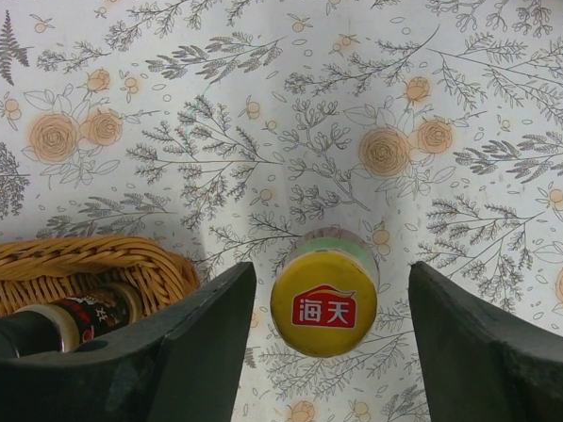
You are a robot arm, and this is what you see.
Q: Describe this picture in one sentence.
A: A container with a yellow cap stands between two dark gripper fingers on a white cloth with a floral and leaf pattern, with a woven basket holding bottles or jars at the left.
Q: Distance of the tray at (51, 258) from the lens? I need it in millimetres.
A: 276
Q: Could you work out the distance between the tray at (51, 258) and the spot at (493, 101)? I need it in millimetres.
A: 331
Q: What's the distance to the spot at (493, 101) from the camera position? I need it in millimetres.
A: 300
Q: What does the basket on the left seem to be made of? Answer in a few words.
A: Woven wicker or rattan
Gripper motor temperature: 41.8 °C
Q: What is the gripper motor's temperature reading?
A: The gripper motor's temperature reads 41.8 °C.
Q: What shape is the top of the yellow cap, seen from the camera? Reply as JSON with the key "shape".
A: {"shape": "circle"}
